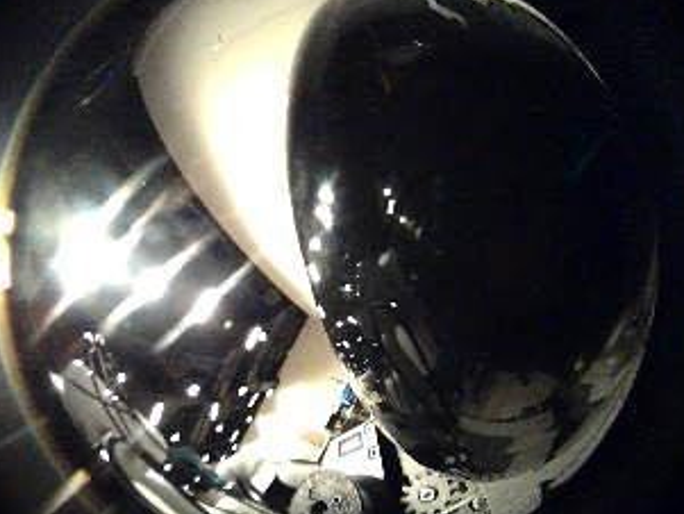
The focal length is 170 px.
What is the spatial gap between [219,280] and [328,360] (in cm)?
394.6

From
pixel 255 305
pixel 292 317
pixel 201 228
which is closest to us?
pixel 201 228

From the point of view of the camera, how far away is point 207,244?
2.660 m

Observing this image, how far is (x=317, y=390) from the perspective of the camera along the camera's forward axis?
4401mm

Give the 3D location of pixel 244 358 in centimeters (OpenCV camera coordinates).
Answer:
(-252.5, 260.2, 368.2)

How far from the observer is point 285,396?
4360 mm

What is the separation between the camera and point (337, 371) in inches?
182.74

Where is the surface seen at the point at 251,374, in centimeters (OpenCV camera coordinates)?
(-257.5, 329.8, 392.6)

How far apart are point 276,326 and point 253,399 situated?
2657mm

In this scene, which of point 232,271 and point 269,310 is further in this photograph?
point 269,310

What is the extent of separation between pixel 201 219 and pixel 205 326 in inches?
80.43

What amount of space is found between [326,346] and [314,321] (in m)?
0.993

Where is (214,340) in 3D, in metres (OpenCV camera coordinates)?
(-2.680, 1.739, 2.889)

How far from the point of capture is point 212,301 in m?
2.583

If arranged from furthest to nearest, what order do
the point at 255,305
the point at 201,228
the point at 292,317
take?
the point at 292,317 → the point at 255,305 → the point at 201,228

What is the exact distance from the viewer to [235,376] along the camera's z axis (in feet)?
11.236

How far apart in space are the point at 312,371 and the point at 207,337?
11.041ft

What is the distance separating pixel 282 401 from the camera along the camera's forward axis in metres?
4.260

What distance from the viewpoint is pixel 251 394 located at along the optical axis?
395.7 cm

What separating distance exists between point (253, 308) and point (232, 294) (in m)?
0.732

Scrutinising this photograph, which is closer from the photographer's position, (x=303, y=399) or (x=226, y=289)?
(x=226, y=289)

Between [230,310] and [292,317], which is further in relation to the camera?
[292,317]

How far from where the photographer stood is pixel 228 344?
10.533ft
